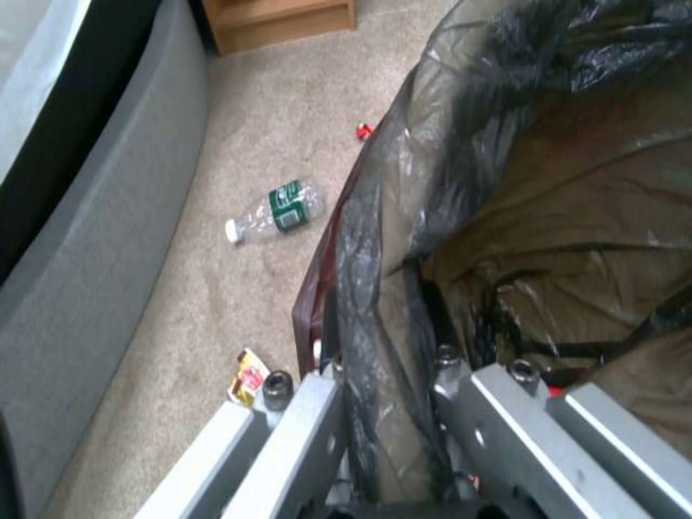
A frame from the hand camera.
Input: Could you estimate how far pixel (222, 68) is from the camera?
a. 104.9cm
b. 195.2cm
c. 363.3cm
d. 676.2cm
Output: a
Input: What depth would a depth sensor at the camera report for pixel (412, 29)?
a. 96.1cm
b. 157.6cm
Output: a
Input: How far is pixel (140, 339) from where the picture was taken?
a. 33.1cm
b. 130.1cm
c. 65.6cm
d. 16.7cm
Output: c
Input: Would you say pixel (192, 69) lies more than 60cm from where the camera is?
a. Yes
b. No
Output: a
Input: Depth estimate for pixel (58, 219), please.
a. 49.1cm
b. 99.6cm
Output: a
